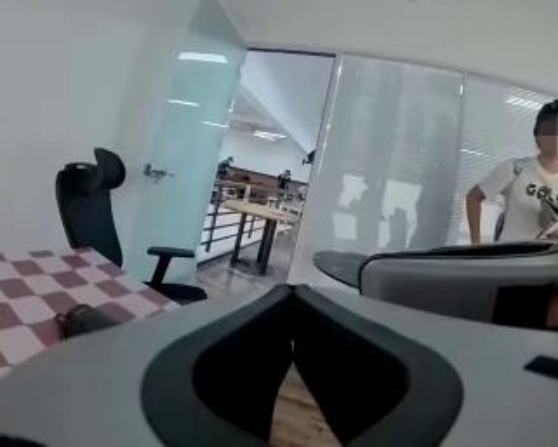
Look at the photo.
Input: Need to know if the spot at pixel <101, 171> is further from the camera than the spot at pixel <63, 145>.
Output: no
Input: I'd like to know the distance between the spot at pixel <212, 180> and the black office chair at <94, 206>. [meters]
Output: approximately 1.41m
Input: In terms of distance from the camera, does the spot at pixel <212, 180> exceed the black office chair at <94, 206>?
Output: yes
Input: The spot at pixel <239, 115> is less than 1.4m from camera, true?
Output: no
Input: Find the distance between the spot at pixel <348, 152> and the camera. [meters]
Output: approximately 2.01m
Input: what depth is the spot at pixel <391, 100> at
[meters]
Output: approximately 1.86m
